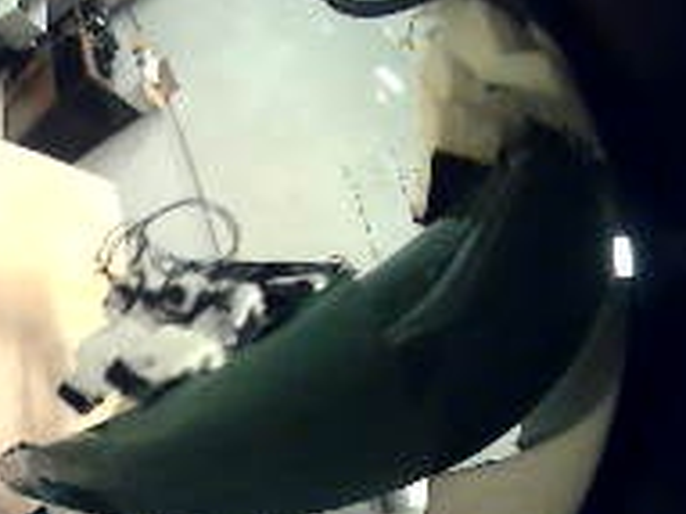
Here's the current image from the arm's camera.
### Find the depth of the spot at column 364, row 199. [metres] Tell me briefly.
1.205 m, roughly.

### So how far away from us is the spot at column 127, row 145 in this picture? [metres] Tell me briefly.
Looks like 1.079 m.

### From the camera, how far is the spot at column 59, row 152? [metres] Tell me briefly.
Roughly 0.865 m from the viewpoint.

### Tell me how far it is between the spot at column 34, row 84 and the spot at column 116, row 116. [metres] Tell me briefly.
roughly 0.517 m

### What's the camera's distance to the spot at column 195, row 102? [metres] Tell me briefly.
Depth: 1.153 m.

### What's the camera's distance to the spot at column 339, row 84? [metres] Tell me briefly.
Looks like 1.253 m.

